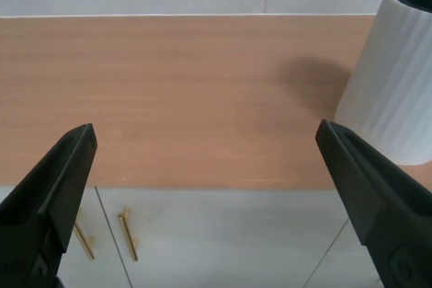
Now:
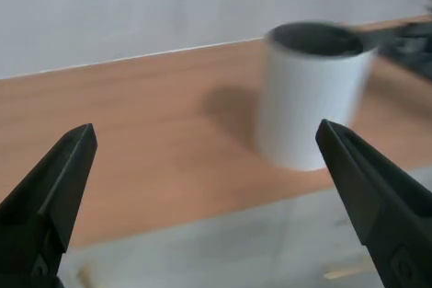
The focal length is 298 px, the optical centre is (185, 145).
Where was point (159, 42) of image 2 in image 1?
[245, 2]
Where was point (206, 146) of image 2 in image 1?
[277, 115]
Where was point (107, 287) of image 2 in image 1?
[142, 237]
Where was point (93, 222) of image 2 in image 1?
[142, 165]
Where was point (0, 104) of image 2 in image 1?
[76, 38]
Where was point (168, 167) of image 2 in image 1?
[231, 128]
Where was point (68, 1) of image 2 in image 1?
out of view
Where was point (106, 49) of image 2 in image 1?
[188, 1]
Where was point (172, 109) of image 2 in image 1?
[246, 70]
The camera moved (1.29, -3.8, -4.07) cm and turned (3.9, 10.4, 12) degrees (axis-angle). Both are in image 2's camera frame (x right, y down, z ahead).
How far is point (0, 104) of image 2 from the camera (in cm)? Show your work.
Match in image 1: (76, 38)
Lens distortion: small
Corrected for the turn = (76, 38) rotated by (-3.9, -10.4, -12) degrees = (-7, 84)
Shift in y = 84 - 104 = -20 px
Pixels from centre = 84 - 145 = -61 px
Depth = (focal length * move down - pixels from centre * move ahead) / shift = (298 * (-3.8) - (-61) * (-4.07)) / (-20) = (-1132.4 - 248.27) / (-20) = -1380.67 / (-20) = 69.0 cm
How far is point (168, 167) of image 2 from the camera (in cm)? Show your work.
Match in image 1: (231, 128)
Lens distortion: small
Corrected for the turn = (231, 128) rotated by (-3.9, -10.4, -12) degrees = (175, 145)
Shift in y = 145 - 167 = -22 px
Pixels from centre = 145 - 145 = 0 px
Depth = (focal length * move down - pixels from centre * move ahead) / shift = (298 * (-3.8) - 0 * (-4.07)) / (-22) = (-1132.4 - 0) / (-22) = -1132.4 / (-22) = 51.5 cm
